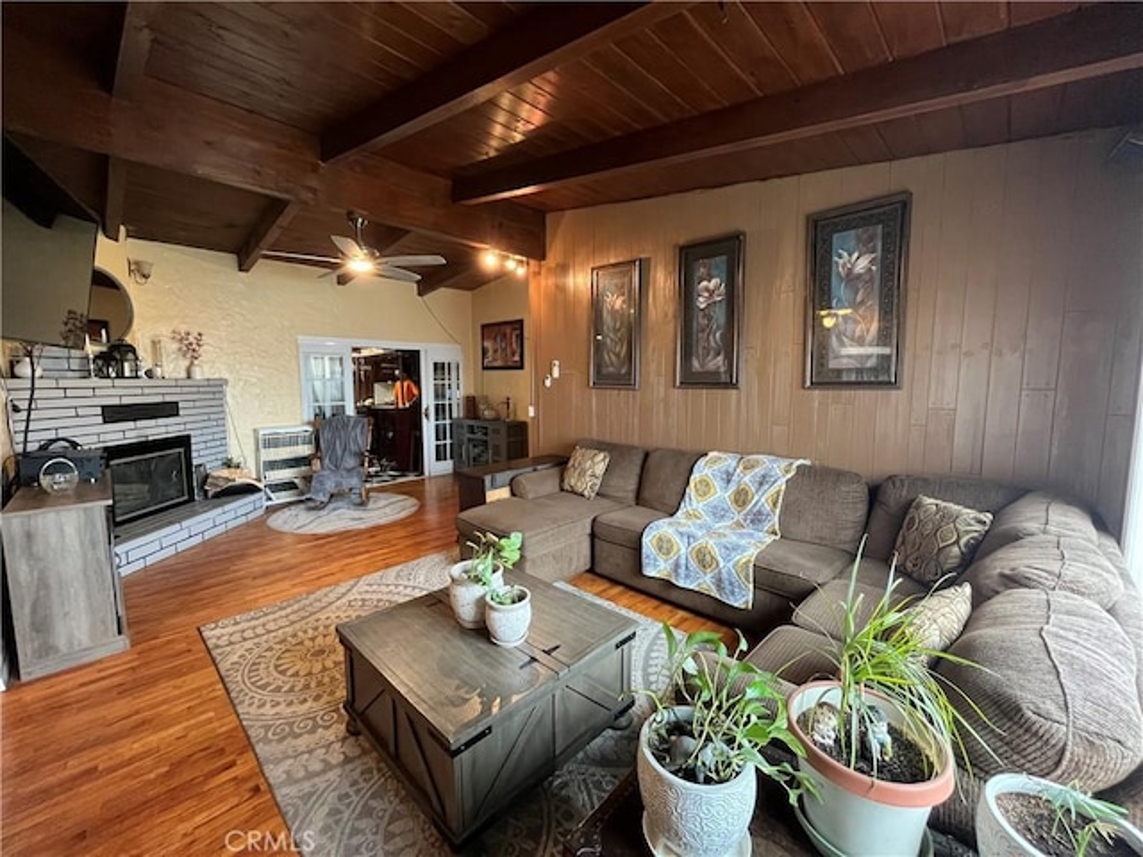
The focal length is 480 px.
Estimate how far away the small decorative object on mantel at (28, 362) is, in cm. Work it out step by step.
Endpoints: (25, 342), (25, 378)
Actual size ≈ 23.8 cm
Apparent size = 378 - 342 = 36 px
Distance from the camera = focal length · actual size / apparent size = 480 · 23.8 / 36 = 317.3 cm
